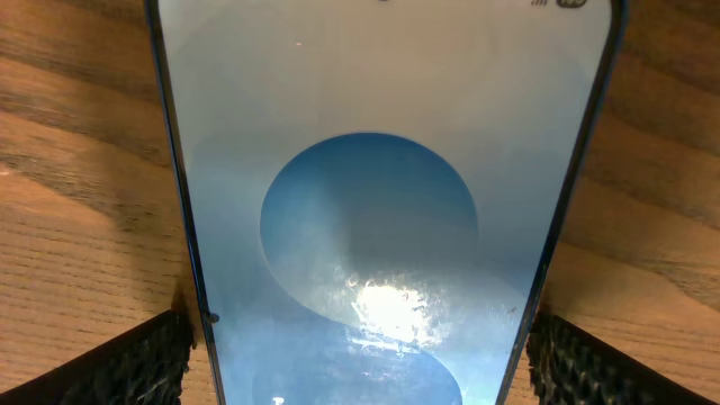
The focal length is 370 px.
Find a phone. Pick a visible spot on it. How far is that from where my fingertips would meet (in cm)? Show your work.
Where the fingertips would meet: at (359, 332), depth ≈ 9.5 cm
Phone: at (378, 118), depth ≈ 7.0 cm
Ahead = object depth - fingertip depth = 7.0 - 9.5 = -2.5 cm
Right of the fingertips ≈ 0.4 cm
Down from the fingertips ≈ -5.0 cm
Straight-line distance = sqrt(ahead^2 + right^2 + down^2) = sqrt((-2.5)^2 + 0.4^2 + (-5.0)^2) = 5.6 cm
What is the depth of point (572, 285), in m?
0.090
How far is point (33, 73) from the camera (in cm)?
7.0
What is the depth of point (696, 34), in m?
0.066
